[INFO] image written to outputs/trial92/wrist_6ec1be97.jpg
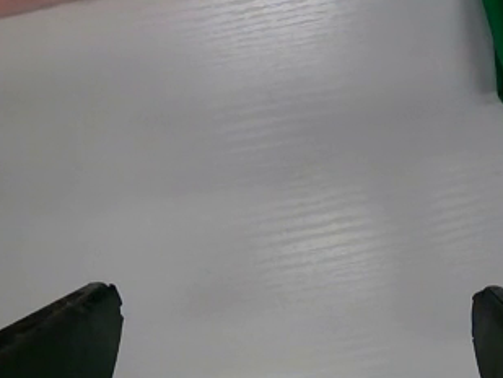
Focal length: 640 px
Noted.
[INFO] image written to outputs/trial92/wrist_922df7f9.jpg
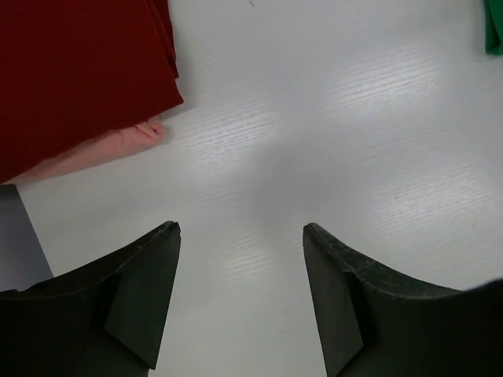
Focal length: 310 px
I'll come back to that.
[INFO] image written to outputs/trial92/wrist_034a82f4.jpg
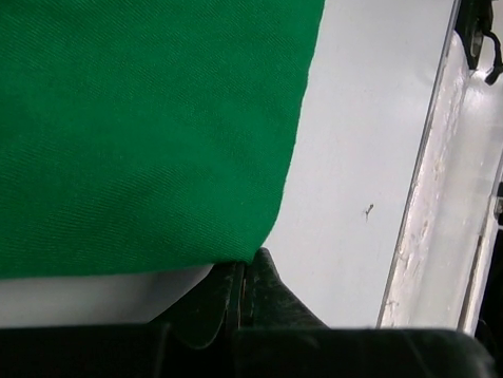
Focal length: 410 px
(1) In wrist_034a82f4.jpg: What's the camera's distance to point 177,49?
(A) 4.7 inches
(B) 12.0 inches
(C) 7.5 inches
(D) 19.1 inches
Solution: (A)
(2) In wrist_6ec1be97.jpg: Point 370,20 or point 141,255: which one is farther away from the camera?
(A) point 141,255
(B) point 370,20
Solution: (A)
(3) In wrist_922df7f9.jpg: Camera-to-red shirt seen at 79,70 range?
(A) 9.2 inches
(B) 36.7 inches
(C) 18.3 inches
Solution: (A)
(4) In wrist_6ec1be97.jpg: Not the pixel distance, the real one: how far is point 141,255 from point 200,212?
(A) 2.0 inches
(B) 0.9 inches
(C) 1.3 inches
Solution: (C)
